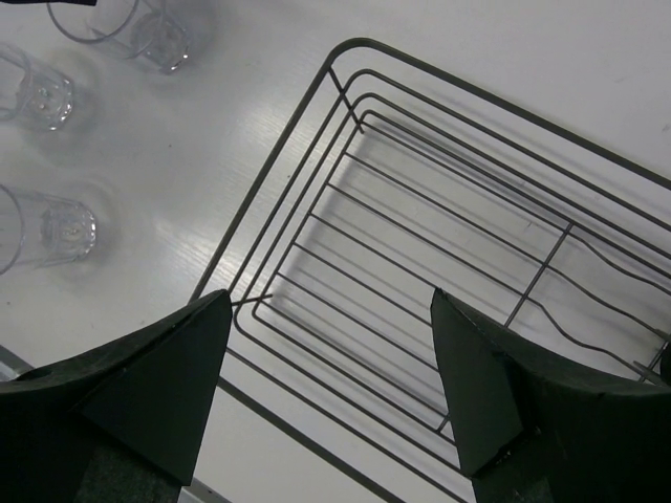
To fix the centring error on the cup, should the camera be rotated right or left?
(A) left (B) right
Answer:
(A) left
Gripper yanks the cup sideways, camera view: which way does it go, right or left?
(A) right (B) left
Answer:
(A) right
